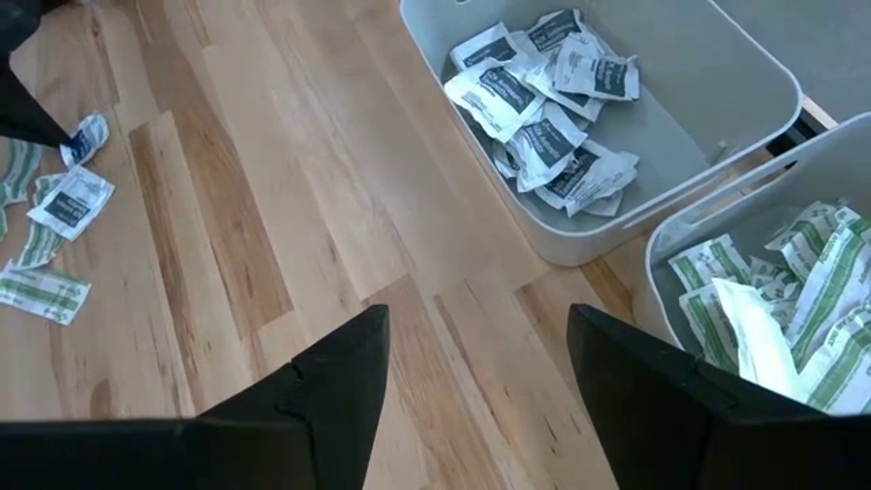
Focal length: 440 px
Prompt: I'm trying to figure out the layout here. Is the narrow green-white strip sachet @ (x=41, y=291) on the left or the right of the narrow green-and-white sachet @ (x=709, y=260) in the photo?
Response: left

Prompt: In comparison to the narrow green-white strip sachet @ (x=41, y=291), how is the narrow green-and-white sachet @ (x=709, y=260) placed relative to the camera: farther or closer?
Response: closer

